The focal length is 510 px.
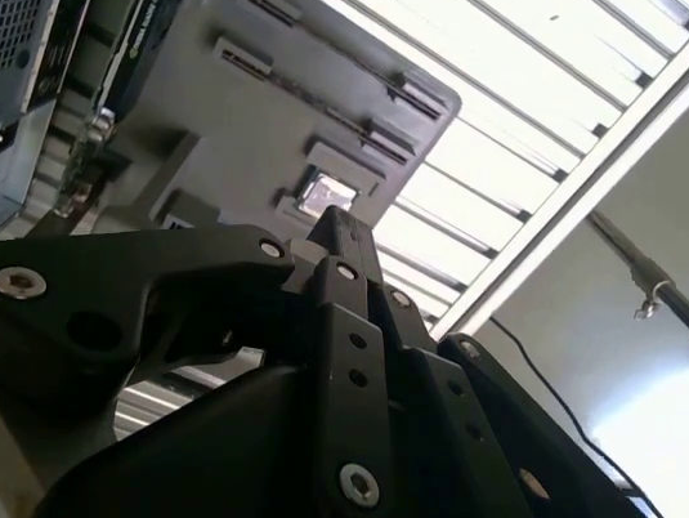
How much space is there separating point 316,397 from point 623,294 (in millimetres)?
1053

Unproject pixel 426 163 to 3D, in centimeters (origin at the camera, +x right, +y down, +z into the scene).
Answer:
(6.0, -7.0, 37.1)

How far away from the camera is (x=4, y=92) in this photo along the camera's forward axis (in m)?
0.25

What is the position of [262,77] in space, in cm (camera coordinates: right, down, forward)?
(-5.3, -11.6, 32.1)

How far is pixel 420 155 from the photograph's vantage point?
359 millimetres

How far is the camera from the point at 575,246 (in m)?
0.88

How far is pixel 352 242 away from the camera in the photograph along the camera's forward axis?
14.3cm

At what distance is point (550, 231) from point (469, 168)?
0.09 m

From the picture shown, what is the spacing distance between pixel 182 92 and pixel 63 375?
30.3cm

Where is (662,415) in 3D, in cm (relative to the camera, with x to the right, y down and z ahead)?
(78.9, 38.8, 129.1)

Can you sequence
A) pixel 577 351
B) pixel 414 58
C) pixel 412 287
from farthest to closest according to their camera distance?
pixel 577 351
pixel 412 287
pixel 414 58

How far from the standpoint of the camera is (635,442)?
138.3cm

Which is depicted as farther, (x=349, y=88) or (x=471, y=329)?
(x=471, y=329)

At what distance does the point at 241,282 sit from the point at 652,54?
351mm

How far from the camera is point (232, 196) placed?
1.220 feet

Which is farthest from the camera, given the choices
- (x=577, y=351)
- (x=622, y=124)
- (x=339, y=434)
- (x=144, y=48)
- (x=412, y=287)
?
(x=577, y=351)

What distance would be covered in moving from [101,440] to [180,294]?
0.03 metres

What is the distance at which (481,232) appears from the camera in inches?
15.93

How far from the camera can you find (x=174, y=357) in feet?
0.32

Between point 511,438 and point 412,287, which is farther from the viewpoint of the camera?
point 412,287

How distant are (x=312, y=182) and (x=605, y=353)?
1.02 metres

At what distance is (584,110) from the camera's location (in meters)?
0.35

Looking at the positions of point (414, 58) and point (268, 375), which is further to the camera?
point (414, 58)
